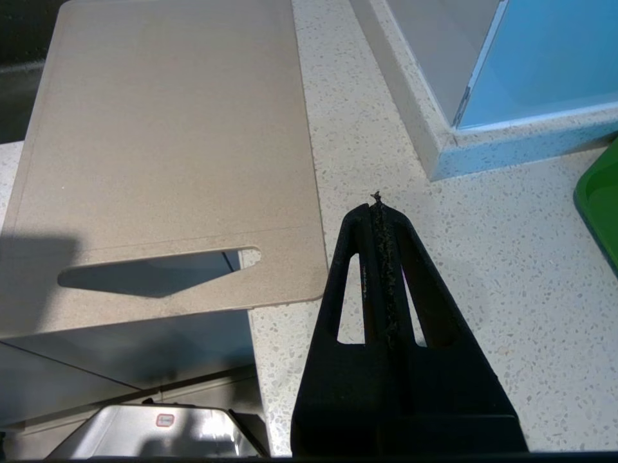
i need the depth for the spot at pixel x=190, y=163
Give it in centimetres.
38 cm
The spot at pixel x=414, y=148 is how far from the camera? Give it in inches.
15 in
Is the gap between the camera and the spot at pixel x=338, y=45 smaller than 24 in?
yes
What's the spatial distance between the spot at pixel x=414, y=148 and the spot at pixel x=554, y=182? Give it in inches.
5 in
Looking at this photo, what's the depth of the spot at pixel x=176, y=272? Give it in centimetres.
33 cm
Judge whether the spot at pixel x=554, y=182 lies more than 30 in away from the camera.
no
